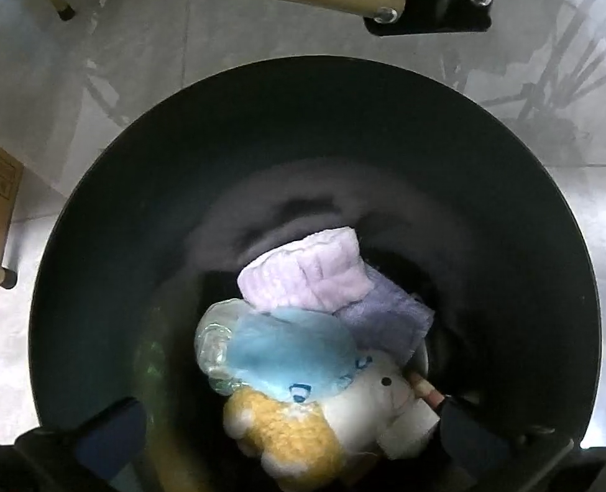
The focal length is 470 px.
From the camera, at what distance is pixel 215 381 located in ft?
1.052

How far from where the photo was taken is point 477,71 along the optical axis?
1.632ft

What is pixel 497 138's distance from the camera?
0.563ft

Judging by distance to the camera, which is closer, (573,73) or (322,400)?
(322,400)

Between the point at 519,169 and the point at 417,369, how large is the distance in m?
0.227

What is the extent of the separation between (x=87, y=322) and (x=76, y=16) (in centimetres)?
61.2

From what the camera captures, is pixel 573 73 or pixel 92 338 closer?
pixel 92 338

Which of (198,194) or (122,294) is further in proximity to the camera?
(198,194)

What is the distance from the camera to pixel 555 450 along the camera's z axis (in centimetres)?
7.7

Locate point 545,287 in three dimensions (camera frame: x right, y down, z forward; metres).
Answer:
(0.102, 0.016, 0.176)

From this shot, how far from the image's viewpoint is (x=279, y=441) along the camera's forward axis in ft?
0.905

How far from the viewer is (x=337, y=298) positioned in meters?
0.337

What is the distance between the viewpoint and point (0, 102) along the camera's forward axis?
554 millimetres

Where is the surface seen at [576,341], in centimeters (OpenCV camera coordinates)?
(10.4, 3.4, 15.2)

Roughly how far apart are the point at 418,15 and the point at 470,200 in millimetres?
97

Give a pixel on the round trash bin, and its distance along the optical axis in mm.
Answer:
[311,134], 230 mm

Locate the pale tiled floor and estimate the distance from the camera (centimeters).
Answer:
(235, 28), 54.5 centimeters

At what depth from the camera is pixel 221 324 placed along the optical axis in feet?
1.047

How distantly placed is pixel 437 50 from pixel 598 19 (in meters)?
0.291
